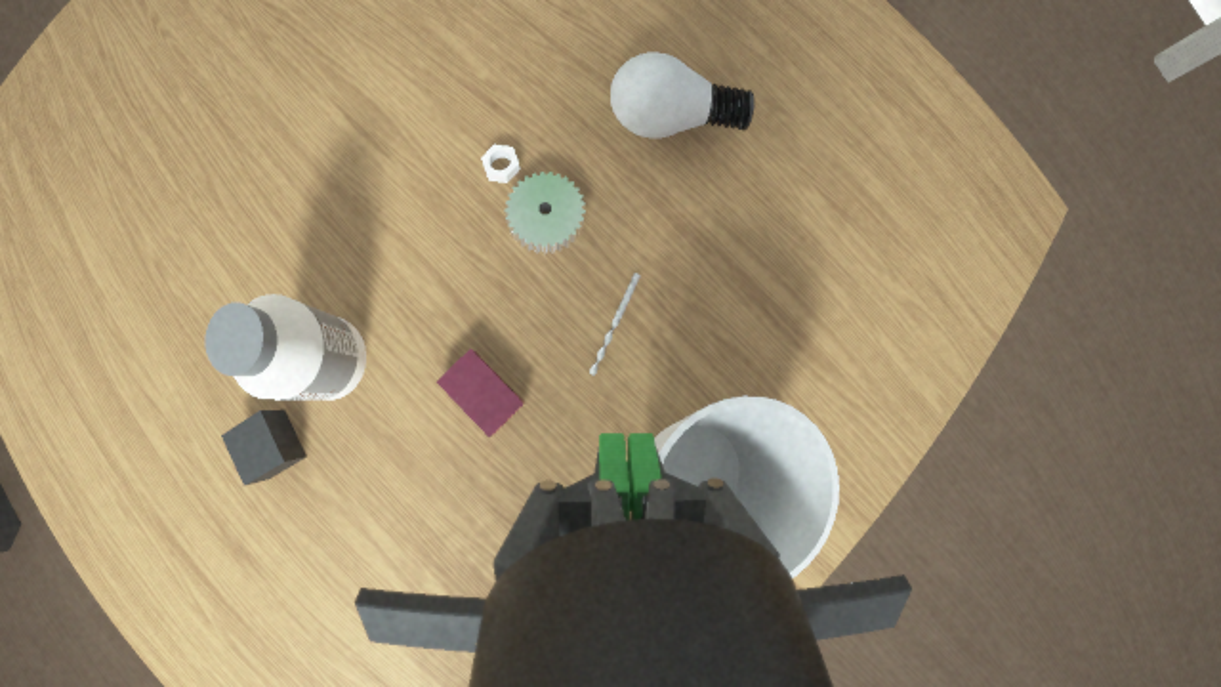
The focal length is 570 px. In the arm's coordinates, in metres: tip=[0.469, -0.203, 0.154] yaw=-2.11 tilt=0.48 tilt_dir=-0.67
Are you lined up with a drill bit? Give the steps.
Drill bit: pixel (617, 319)
Spot straight below the gripper: (597, 433)
Offset right in the image ≈ 0.011 m
Offset up in the image ≈ 0.062 m
Image right, in the arm's axes = (cos(yaw), sin(yaw)) = (cos(-2.11), sin(-2.11)) = (-0.513, -0.858)
Image up, in the arm's axes = (-sin(yaw), cos(yaw)) = (0.858, -0.513)
Move = offset right × image right + offset up × image up = 0.011 × (-0.513, -0.858) + 0.062 × (0.858, -0.513) = (0.048, -0.041) m
New position = tip + move = (0.469, -0.203) + (0.048, -0.041) = (0.517, -0.244) m
Distance to move = √(0.048² + (-0.041)²) = 0.063 m
Lined up (within 0.02 m)? 0.063 ≥ 0.02, so no
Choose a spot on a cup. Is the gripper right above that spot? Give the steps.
Cup: pixel (762, 468)
Spot straight below the gripper: (597, 433)
Offset right in the image ≈ 0.083 m
Offset up in the image ≈ -0.019 m
Image right, in the arm's axes = (cos(yaw), sin(yaw)) = (cos(-2.11), sin(-2.11)) = (-0.513, -0.858)
Image up, in the arm's axes = (-sin(yaw), cos(yaw)) = (0.858, -0.513)
Move = offset right × image right + offset up × image up = 0.083 × (-0.513, -0.858) + (-0.019) × (0.858, -0.513) = (-0.059, -0.061) m
New position = tip + move = (0.469, -0.203) + (-0.059, -0.061) = (0.410, -0.264) m
Distance to move = √((-0.059)² + (-0.061)²) = 0.085 m
Lined up (within 0.02 m)? 0.085 ≥ 0.02, so no
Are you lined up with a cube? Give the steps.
Cube: pixel (264, 445)
Spot straight below the gripper: (597, 433)
Offset right in the image ≈ -0.183 m
Offset up in the image ≈ -0.010 m
Image right, in the arm's axes = (cos(yaw), sin(yaw)) = (cos(-2.11), sin(-2.11)) = (-0.513, -0.858)
Image up, in the arm's axes = (-sin(yaw), cos(yaw)) = (0.858, -0.513)
Move = offset right × image right + offset up × image up = -0.183 × (-0.513, -0.858) + (-0.010) × (0.858, -0.513) = (0.085, 0.162) m
New position = tip + move = (0.469, -0.203) + (0.085, 0.162) = (0.554, -0.041) m
Distance to move = √(0.085² + 0.162²) = 0.183 m
Lined up (within 0.02 m)? 0.183 ≥ 0.02, so no
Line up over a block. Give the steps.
Block: pixel (479, 392)
Spot straight below the gripper: (597, 433)
Offset right in the image ≈ -0.063 m
Offset up in the image ≈ 0.022 m
Image right, in the arm's axes = (cos(yaw), sin(yaw)) = (cos(-2.11), sin(-2.11)) = (-0.513, -0.858)
Image up, in the arm's axes = (-sin(yaw), cos(yaw)) = (0.858, -0.513)
Move = offset right × image right + offset up × image up = -0.063 × (-0.513, -0.858) + 0.022 × (0.858, -0.513) = (0.051, 0.043) m
New position = tip + move = (0.469, -0.203) + (0.051, 0.043) = (0.520, -0.160) m
Distance to move = √(0.051² + 0.043²) = 0.067 m
Lined up before moving (within 0.02 m)? 0.067 ≥ 0.02, so no
